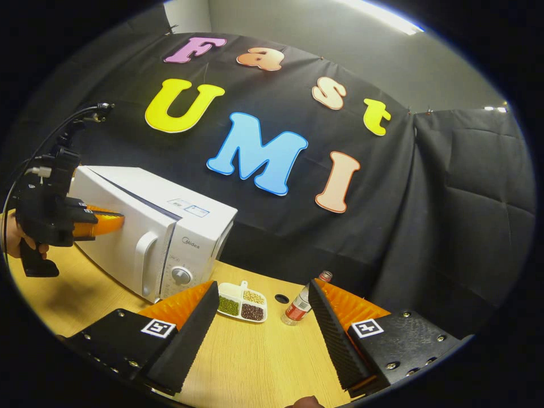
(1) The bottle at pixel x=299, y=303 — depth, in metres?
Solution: Around 0.385m.
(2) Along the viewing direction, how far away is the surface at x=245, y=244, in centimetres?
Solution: Around 71.9cm.
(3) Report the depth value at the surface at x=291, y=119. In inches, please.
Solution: Around 27.2in.
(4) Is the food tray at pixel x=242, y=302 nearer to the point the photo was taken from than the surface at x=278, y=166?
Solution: Yes.
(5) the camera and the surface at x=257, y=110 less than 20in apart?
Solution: No.
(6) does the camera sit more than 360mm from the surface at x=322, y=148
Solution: Yes.
